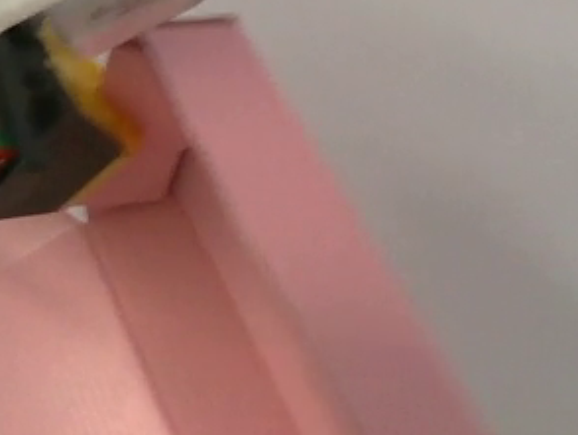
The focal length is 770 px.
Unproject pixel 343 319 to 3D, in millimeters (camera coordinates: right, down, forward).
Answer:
(14, 27, 209)

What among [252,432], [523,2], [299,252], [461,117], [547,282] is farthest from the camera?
[523,2]

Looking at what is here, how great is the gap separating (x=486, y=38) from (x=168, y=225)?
0.317 metres

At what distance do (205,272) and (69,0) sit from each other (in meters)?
0.142

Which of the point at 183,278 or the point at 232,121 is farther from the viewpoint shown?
the point at 183,278

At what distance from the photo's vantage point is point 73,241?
29.4 centimetres

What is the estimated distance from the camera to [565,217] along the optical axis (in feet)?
1.407

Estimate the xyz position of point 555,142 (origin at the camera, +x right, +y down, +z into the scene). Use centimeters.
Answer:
(16.0, -4.5, 46.3)

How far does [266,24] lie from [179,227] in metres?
0.305

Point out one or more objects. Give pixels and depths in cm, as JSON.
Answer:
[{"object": "paper box", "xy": [232, 323], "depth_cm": 30.2}]

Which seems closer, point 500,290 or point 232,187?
point 232,187

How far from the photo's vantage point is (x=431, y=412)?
0.203 m

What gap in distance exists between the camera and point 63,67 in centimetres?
23.7

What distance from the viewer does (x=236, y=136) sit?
23.2 cm

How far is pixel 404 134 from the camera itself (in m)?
0.483

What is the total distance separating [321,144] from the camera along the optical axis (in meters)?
0.488

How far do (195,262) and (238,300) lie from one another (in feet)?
0.074

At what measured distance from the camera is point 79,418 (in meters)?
0.276
